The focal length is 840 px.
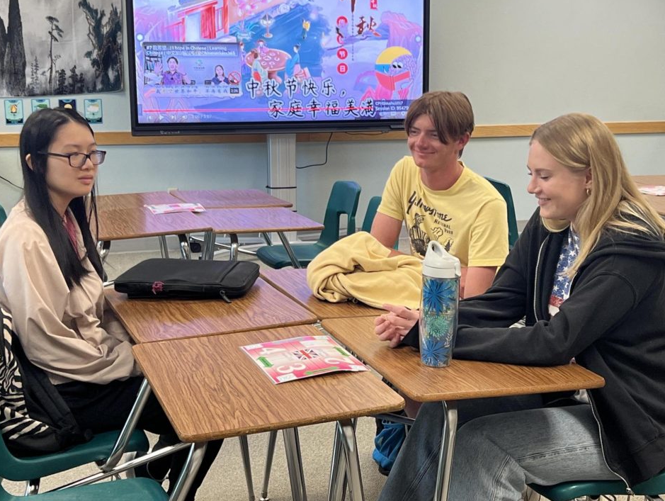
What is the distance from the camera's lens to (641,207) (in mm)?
1745

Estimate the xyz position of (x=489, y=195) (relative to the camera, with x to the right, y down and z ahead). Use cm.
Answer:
(46, -16, 246)

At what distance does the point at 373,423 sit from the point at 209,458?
43.2 inches

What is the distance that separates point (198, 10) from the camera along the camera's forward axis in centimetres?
526

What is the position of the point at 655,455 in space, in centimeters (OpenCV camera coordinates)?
(64, 41, 169)

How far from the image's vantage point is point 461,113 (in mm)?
2449

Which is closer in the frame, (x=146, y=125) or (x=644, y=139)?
(x=146, y=125)

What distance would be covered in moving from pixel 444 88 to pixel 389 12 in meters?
0.92

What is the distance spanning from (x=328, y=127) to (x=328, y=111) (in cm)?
11

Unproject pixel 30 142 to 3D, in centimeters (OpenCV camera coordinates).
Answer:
(-75, -27, 209)

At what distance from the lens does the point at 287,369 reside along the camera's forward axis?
1633 mm

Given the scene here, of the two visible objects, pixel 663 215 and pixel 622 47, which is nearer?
pixel 663 215

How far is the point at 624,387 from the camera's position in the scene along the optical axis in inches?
66.0

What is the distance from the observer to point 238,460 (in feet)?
9.26

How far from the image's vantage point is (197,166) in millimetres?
5863

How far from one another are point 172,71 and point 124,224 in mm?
2076

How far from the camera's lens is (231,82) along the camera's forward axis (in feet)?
17.7

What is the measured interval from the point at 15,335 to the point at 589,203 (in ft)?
4.14

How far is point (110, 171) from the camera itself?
5683mm

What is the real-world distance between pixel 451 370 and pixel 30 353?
0.93m

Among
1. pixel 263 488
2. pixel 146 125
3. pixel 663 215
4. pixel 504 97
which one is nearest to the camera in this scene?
pixel 263 488

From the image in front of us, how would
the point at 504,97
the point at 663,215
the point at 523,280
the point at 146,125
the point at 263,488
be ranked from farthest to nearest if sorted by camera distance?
the point at 504,97
the point at 146,125
the point at 663,215
the point at 263,488
the point at 523,280
